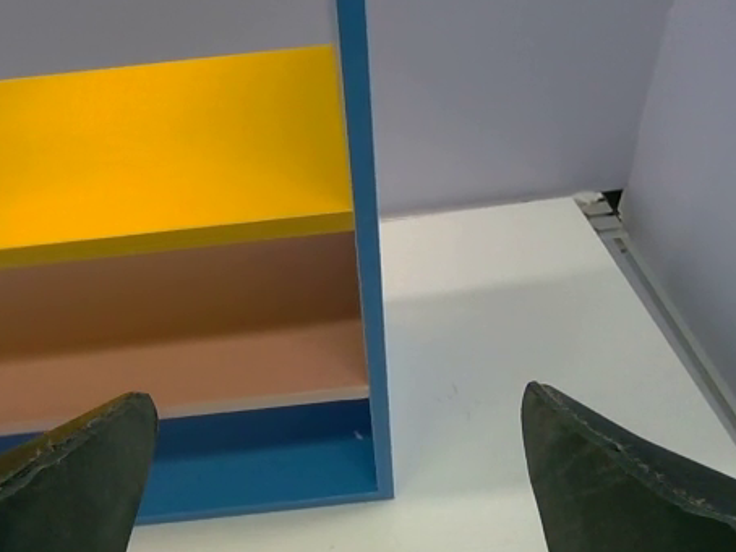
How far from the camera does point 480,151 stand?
27.14 inches

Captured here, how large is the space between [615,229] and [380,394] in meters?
0.43

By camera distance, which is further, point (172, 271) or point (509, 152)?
point (509, 152)

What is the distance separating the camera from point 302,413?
53.7 cm

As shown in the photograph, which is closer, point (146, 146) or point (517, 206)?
point (146, 146)

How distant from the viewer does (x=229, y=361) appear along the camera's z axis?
0.41m

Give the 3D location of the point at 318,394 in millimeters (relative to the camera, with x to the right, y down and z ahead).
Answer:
(-31, 73, 393)

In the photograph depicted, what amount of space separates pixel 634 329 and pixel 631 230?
15.8cm

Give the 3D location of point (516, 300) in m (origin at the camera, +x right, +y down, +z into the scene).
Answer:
(0.147, 0.025, 0.638)

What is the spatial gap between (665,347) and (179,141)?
458 millimetres

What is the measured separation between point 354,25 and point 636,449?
193mm

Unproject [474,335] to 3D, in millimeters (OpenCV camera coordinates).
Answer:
(100, 57, 606)

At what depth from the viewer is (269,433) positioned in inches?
20.66

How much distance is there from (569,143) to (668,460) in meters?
0.64

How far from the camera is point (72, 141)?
36.6cm

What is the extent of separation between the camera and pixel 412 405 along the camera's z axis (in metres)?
0.55

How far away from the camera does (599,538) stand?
10.0cm

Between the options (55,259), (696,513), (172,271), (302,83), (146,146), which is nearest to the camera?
(696,513)

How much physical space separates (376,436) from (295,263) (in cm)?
14.1

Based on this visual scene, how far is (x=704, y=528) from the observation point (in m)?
0.07

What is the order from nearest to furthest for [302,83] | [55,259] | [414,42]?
[55,259] < [302,83] < [414,42]

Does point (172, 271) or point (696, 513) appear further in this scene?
point (172, 271)

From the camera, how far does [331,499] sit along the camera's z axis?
0.48m
